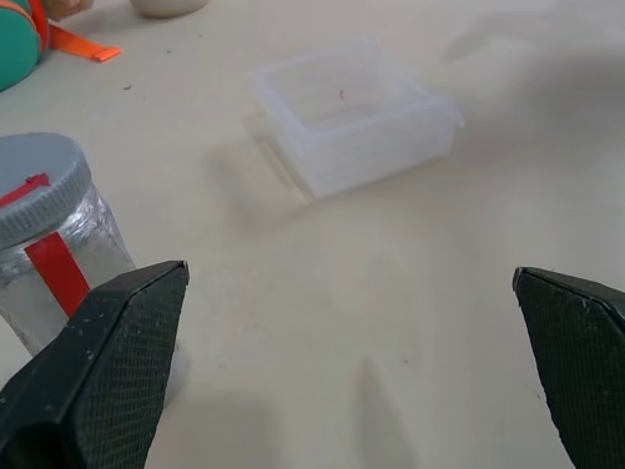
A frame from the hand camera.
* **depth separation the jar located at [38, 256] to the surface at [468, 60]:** 9.4 inches.
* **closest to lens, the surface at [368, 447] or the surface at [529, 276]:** The surface at [529, 276].
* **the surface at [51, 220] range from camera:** 4.7 inches.
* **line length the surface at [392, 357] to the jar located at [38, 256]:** 5.0 inches.
